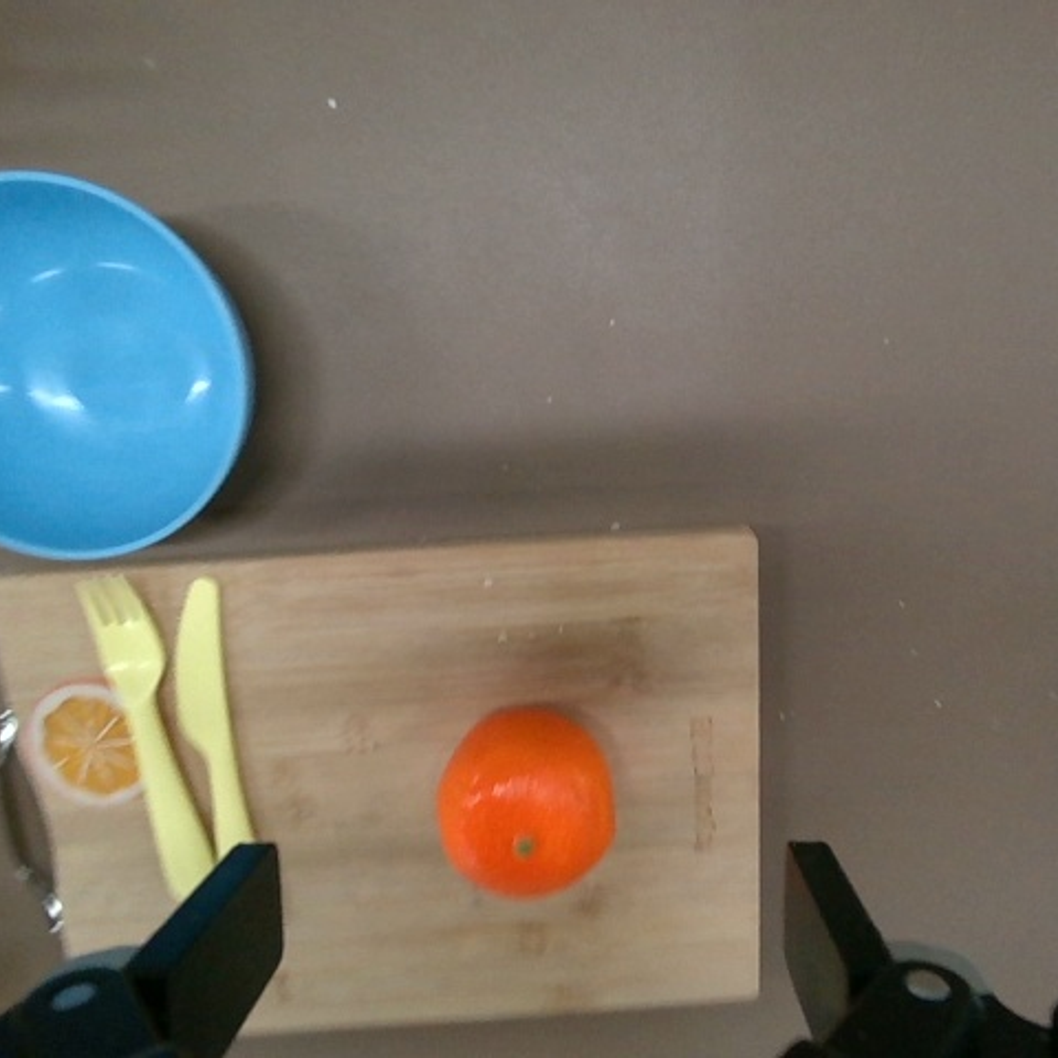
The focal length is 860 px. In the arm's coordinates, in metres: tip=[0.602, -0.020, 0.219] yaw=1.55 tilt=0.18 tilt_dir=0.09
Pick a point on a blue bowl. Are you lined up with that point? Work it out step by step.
Blue bowl: at (65, 386)
Spot straight below the gripper: (553, 555)
Gap right in the image ≈ -0.193 m
Gap up in the image ≈ 0.075 m
Image right, in the arm's axes = (cos(yaw), sin(yaw)) = (cos(1.55), sin(1.55)) = (0.021, 1.000)
Image up, in the arm's axes = (-sin(yaw), cos(yaw)) = (-1.000, 0.021)
Move = gap right · image right + gap up · image up = -0.193 · (0.021, 1.000) + 0.075 · (-1.000, 0.021) = (-0.079, -0.191) m
Target = tip + move = (0.602, -0.020) + (-0.079, -0.191) = (0.523, -0.211) m
Distance to move = √((-0.079)² + (-0.191)²) = 0.207 m
Lined up (within 0.02 m)? 0.207 ≥ 0.02, so no
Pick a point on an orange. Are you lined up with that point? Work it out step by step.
Orange: at (525, 810)
Spot straight below the gripper: (553, 555)
Gap right in the image ≈ -0.012 m
Gap up in the image ≈ -0.084 m
Image right, in the arm's axes = (cos(yaw), sin(yaw)) = (cos(1.55), sin(1.55)) = (0.021, 1.000)
Image up, in the arm's axes = (-sin(yaw), cos(yaw)) = (-1.000, 0.021)
Move = gap right · image right + gap up · image up = -0.012 · (0.021, 1.000) + (-0.084) · (-1.000, 0.021) = (0.084, -0.014) m
Target = tip + move = (0.602, -0.020) + (0.084, -0.014) = (0.686, -0.034) m
Distance to move = √(0.084² + (-0.014)²) = 0.085 m
Lined up (within 0.02 m)? 0.085 ≥ 0.02, so no
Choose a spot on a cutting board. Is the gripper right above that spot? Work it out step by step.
Cutting board: at (369, 655)
Spot straight below the gripper: (553, 555)
Gap right in the image ≈ -0.081 m
Gap up in the image ≈ -0.043 m
Image right, in the arm's axes = (cos(yaw), sin(yaw)) = (cos(1.55), sin(1.55)) = (0.021, 1.000)
Image up, in the arm's axes = (-sin(yaw), cos(yaw)) = (-1.000, 0.021)
Move = gap right · image right + gap up · image up = -0.081 · (0.021, 1.000) + (-0.043) · (-1.000, 0.021) = (0.041, -0.082) m
Target = tip + move = (0.602, -0.020) + (0.041, -0.082) = (0.643, -0.102) m
Distance to move = √(0.041² + (-0.082)²) = 0.092 m
Lined up (within 0.02 m)? 0.092 ≥ 0.02, so no
